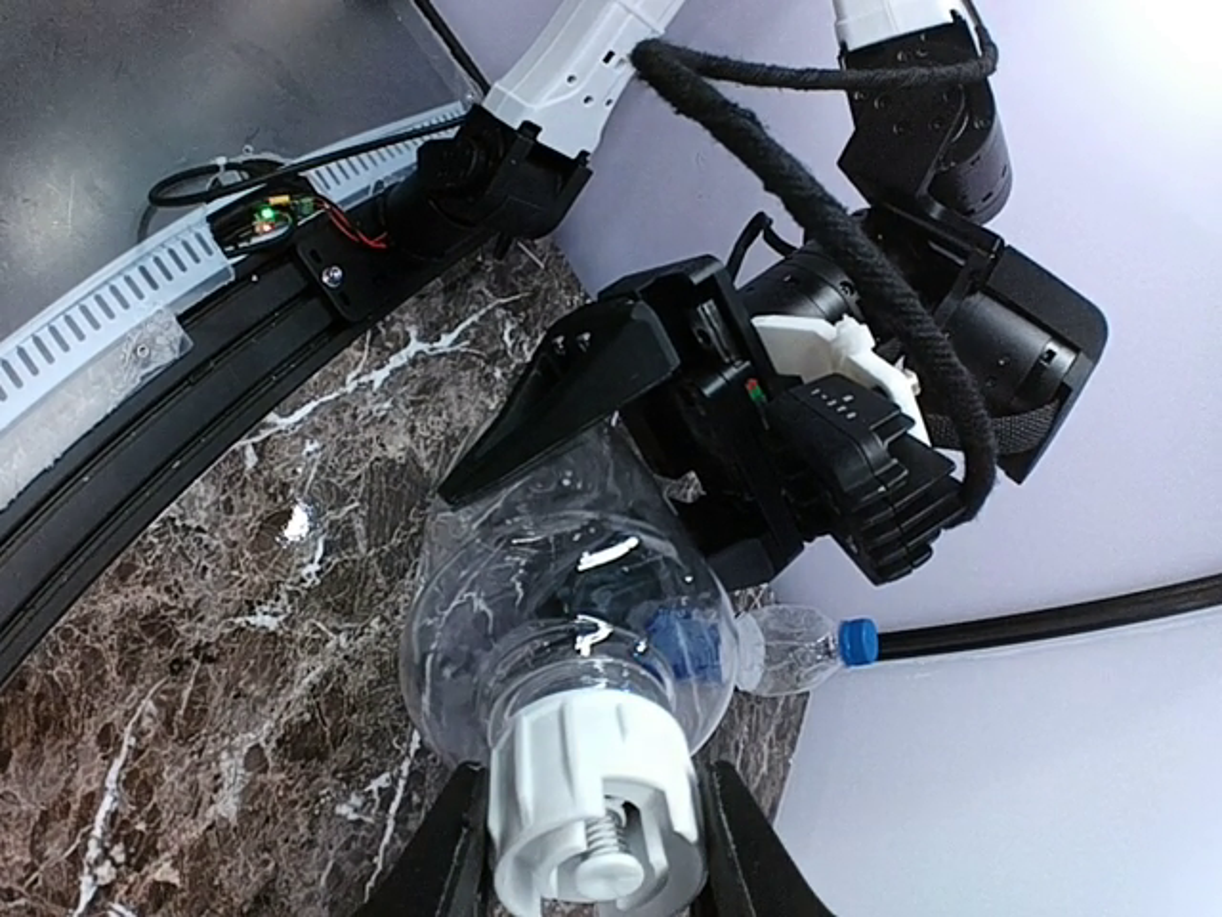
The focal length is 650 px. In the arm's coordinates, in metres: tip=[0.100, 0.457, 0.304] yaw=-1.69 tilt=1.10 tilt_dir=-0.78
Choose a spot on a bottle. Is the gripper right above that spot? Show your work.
Bottle: pixel (791, 648)
Spot straight below the gripper: (155, 683)
Offset right in the image ≈ 0.316 m
Offset up in the image ≈ 0.034 m
Image right, in the arm's axes = (cos(yaw), sin(yaw)) = (cos(-1.69), sin(-1.69)) = (-0.119, -0.993)
Image up, in the arm's axes = (-sin(yaw), cos(yaw)) = (0.993, -0.119)
Move = offset right * image right + offset up * image up = 0.316 * (-0.119, -0.993) + 0.034 * (0.993, -0.119) = (-0.004, -0.318) m
New position = tip + move = (0.100, 0.457) + (-0.004, -0.318) = (0.096, 0.139) m
Length of the move = sqrt((-0.004)^2 + (-0.318)^2) = 0.318 m
Lined up (within 0.02 m)? 0.318 >= 0.02, so no
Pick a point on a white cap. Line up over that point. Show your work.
White cap: pixel (596, 803)
Spot straight below the gripper: (155, 683)
Offset right in the image ≈ -0.016 m (measured in the arm's xy plane; from this camera angle, the point appears right of the landing spot)
Offset up in the image ≈ 0.002 m
Image right, in the arm's axes = (cos(yaw), sin(yaw)) = (cos(-1.69), sin(-1.69)) = (-0.119, -0.993)
Image up, in the arm's axes = (-sin(yaw), cos(yaw)) = (0.993, -0.119)
Move = offset right * image right + offset up * image up = -0.016 * (-0.119, -0.993) + 0.002 * (0.993, -0.119) = (0.004, 0.016) m
New position = tip + move = (0.100, 0.457) + (0.004, 0.016) = (0.104, 0.473) m
Length of the move = sqrt(0.004^2 + 0.016^2) = 0.016 m
Already lined up (within 0.02 m)? 0.016 < 0.02, so yes
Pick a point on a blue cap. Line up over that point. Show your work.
Blue cap: pixel (860, 635)
Spot straight below the gripper: (155, 683)
Offset right in the image ≈ 0.318 m
Offset up in the image ≈ 0.038 m
Image right, in the arm's axes = (cos(yaw), sin(yaw)) = (cos(-1.69), sin(-1.69)) = (-0.119, -0.993)
Image up, in the arm's axes = (-sin(yaw), cos(yaw)) = (0.993, -0.119)
Move = offset right * image right + offset up * image up = 0.318 * (-0.119, -0.993) + 0.038 * (0.993, -0.119) = (0.000, -0.320) m
New position = tip + move = (0.100, 0.457) + (0.000, -0.320) = (0.100, 0.137) m
Length of the move = sqrt(0.000^2 + (-0.320)^2) = 0.320 m
Already lined up (within 0.02 m)? 0.320 >= 0.02, so no
